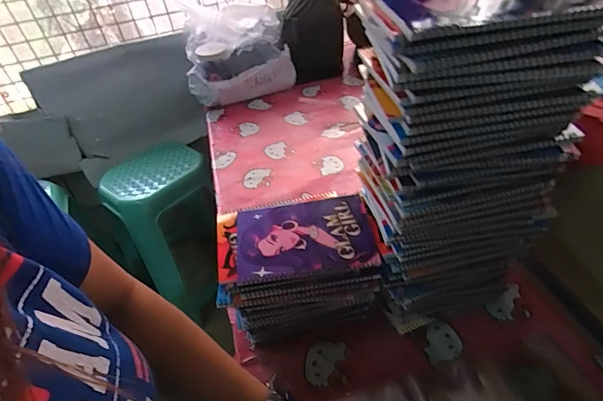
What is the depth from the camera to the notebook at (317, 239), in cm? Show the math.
Edge pixels: (235, 251), (373, 231)
Real span parallel to the image plane ≈ 21.0 cm
Apparent span = √((373 - 235)² + (251 - 231)²) = 139 px
Focal length ≈ 400 px
Depth = focal length × real span / apparent span = 400 × 21.0 / 139 = 60.4 cm
